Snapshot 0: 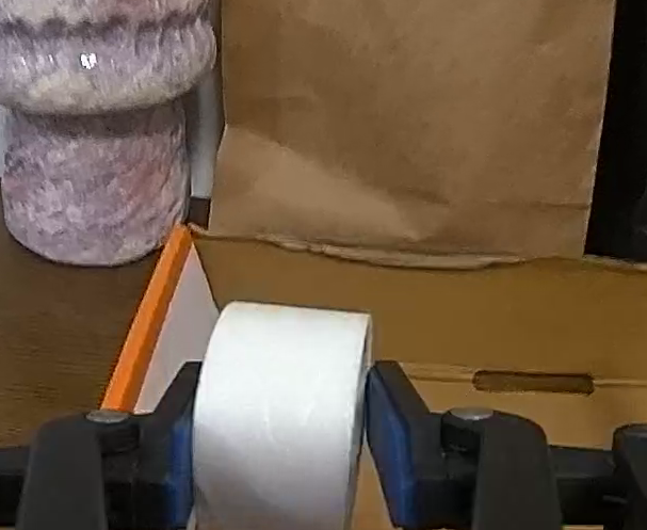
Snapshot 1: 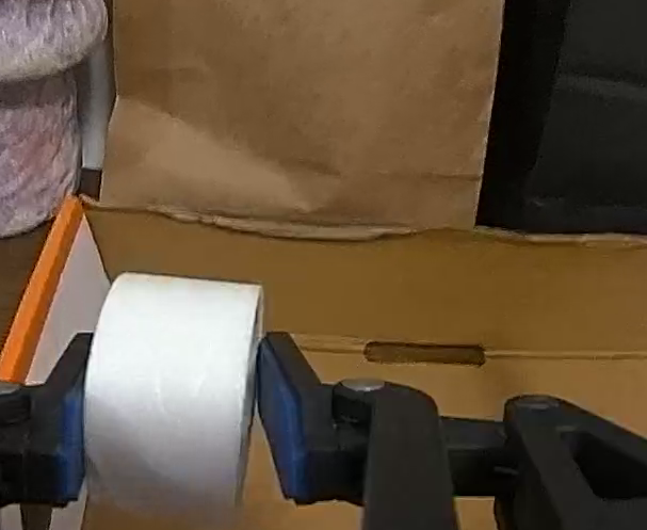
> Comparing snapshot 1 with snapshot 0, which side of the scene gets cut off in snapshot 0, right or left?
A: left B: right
B
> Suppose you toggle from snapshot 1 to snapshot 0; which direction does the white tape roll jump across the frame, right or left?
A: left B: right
B
